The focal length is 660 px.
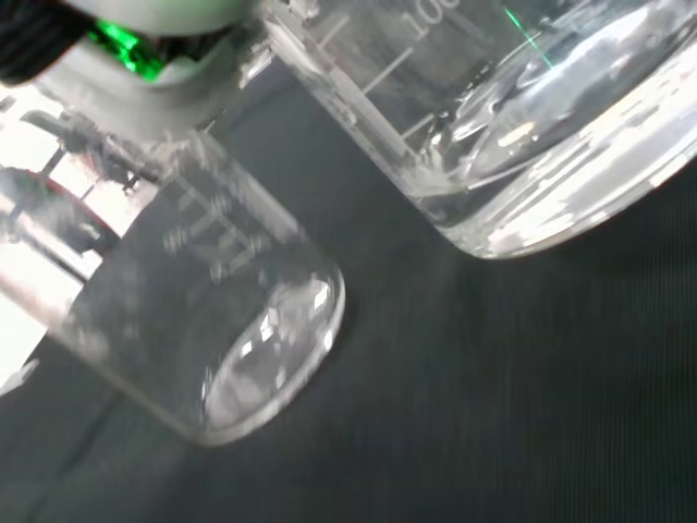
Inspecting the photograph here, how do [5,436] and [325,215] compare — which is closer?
[325,215]

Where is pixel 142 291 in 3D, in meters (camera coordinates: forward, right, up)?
(0.163, -0.051, -0.007)

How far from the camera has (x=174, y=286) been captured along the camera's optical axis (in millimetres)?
166

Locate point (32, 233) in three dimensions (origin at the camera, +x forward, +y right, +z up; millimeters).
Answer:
(151, -72, 6)

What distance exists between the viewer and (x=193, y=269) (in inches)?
6.62

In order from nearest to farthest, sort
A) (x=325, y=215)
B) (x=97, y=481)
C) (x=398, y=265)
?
1. (x=398, y=265)
2. (x=97, y=481)
3. (x=325, y=215)

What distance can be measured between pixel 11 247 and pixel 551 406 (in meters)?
0.12

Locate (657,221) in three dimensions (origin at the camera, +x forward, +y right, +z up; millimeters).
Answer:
(121, 55, 7)

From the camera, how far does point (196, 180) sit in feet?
0.54

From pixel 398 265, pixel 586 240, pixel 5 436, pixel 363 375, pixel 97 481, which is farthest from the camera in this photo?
pixel 5 436

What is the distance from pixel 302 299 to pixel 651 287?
0.10 meters

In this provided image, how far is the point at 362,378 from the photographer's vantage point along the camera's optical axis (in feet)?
0.50

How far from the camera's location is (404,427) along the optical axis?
0.13 m

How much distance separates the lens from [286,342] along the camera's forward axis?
0.17 meters

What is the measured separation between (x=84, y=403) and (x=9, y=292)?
0.14m

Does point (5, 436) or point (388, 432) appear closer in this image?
point (388, 432)

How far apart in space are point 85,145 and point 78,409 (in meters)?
0.17

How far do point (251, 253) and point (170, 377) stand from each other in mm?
38

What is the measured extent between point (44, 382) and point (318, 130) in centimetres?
20.1

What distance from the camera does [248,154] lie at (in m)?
0.43

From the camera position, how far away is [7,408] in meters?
0.38

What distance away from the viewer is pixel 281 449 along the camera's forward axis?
15.4 cm

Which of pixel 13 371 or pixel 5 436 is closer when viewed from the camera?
pixel 5 436
